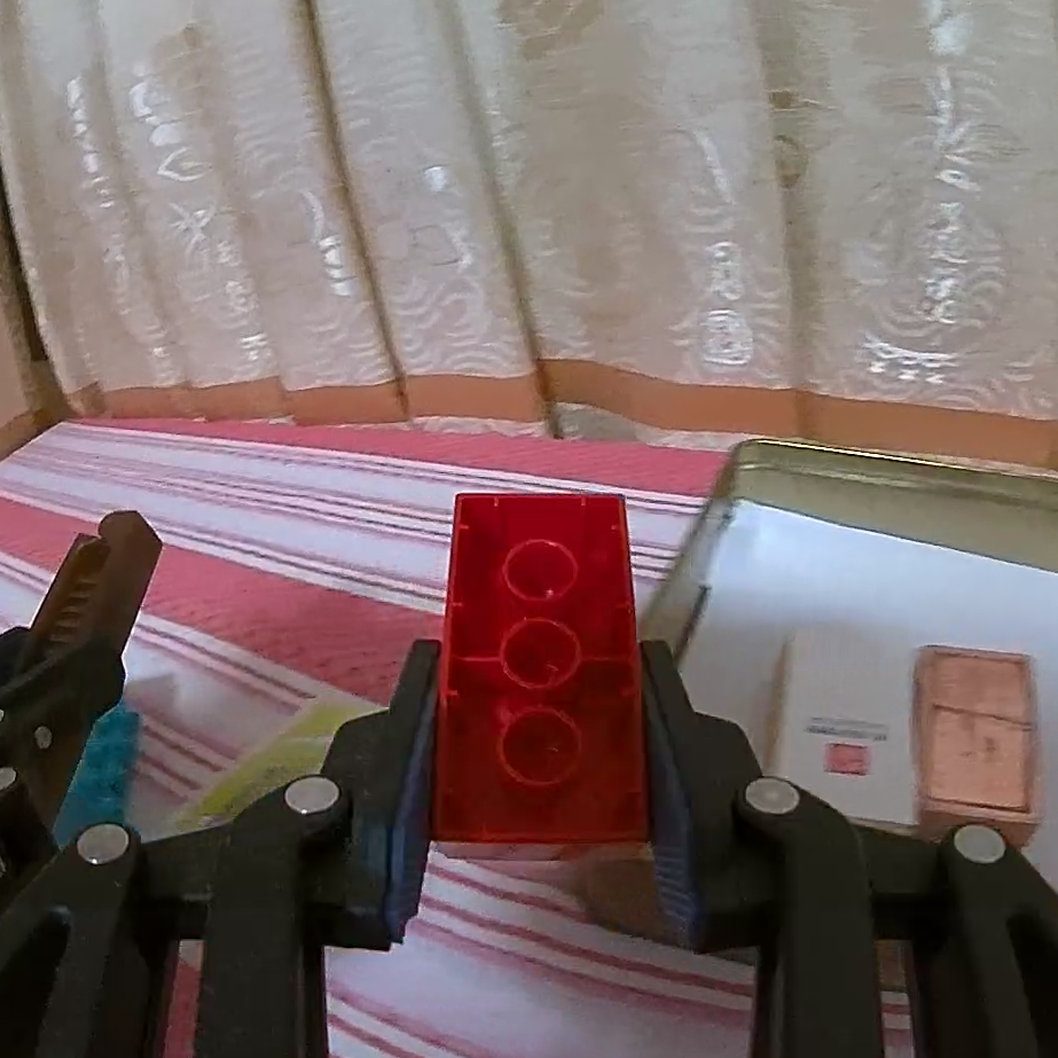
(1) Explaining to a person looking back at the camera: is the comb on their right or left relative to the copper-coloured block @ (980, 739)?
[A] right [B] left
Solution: A
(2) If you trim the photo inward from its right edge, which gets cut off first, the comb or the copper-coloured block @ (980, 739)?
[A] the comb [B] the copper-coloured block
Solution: B
